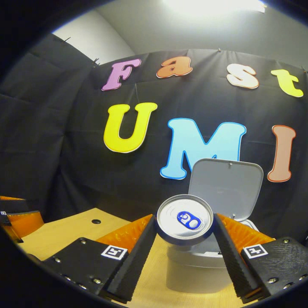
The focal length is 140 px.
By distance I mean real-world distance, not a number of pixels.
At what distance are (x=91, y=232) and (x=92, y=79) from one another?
1161mm

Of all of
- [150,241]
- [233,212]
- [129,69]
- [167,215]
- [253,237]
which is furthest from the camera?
[129,69]

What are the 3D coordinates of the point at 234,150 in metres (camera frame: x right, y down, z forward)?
(0.312, -0.017, 0.465)

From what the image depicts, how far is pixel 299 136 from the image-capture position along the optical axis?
1.153 ft

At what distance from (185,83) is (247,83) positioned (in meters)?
0.330

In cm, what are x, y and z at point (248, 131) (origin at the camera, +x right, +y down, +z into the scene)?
(38.7, -11.0, 45.7)

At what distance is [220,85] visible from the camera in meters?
0.533

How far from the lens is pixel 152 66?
709 millimetres

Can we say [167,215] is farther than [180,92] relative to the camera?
No

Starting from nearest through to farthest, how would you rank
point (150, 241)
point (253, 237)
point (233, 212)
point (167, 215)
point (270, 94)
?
point (253, 237) < point (150, 241) < point (167, 215) < point (233, 212) < point (270, 94)

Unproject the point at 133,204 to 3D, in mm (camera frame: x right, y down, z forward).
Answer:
(-121, 303, 673)

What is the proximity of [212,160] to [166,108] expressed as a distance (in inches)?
16.58

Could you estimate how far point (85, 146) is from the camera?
30.85 inches

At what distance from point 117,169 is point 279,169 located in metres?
0.790

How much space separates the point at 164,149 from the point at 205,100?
0.322 metres

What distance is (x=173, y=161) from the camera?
0.561 m

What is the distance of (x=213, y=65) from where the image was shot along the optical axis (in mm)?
563

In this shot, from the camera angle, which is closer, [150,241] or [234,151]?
[150,241]

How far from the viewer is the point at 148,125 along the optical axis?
639 mm

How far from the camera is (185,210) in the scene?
12.5cm

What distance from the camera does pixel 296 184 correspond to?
1.167 feet

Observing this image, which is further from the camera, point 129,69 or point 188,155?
point 129,69

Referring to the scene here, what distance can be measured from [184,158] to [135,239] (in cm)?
48.0
